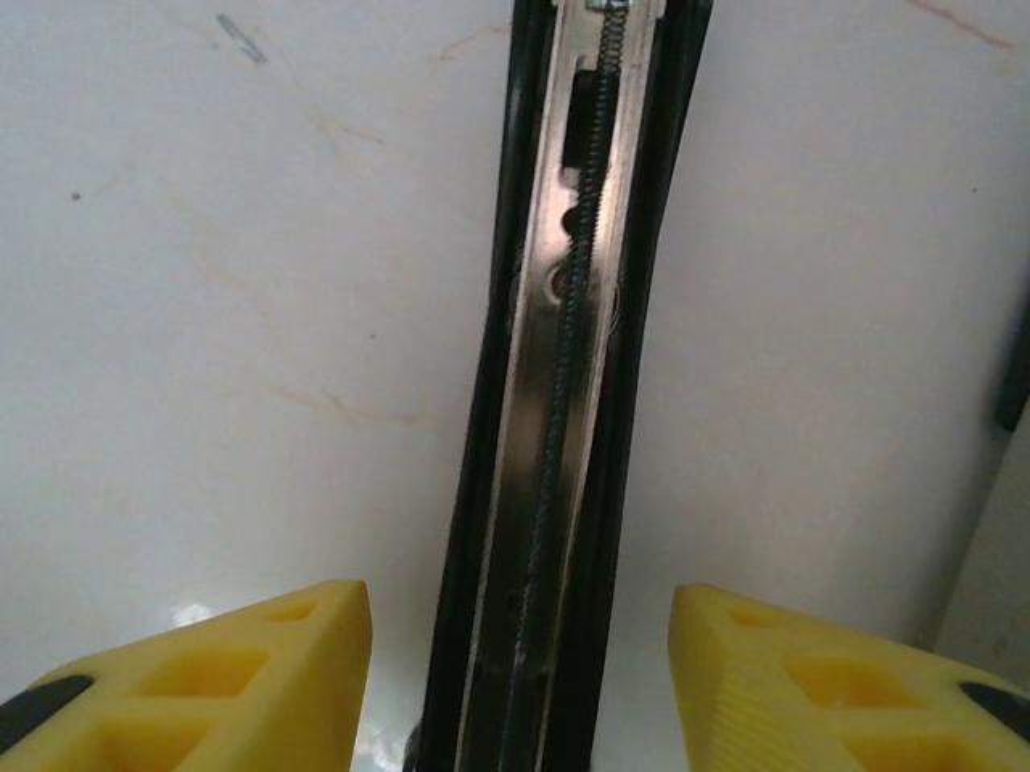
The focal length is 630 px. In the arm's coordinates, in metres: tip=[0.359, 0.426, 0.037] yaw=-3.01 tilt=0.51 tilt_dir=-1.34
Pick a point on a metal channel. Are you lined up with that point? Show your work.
Metal channel: at (502, 668)
Going straight down, the gripper lands at: (520, 611)
Gap right in the picture: about -0.002 m
Gap up in the picture: about -0.004 m
Picture right, in the arm's axes = (cos(yaw), sin(yaw)) = (cos(-3.01), sin(-3.01)) = (-0.991, -0.131)
Picture up, in the arm's axes = (-sin(yaw), cos(yaw)) = (0.131, -0.991)
Move = gap right * picture right + gap up * picture up = -0.002 * (-0.991, -0.131) + (-0.004) * (0.131, -0.991) = (0.001, 0.004) m
New position = tip + move = (0.359, 0.426) + (0.001, 0.004) = (0.360, 0.430) m
Distance to move = sqrt(0.001^2 + 0.004^2) = 0.004 m
Lined up (within 0.02 m)? 0.004 < 0.02, so yes
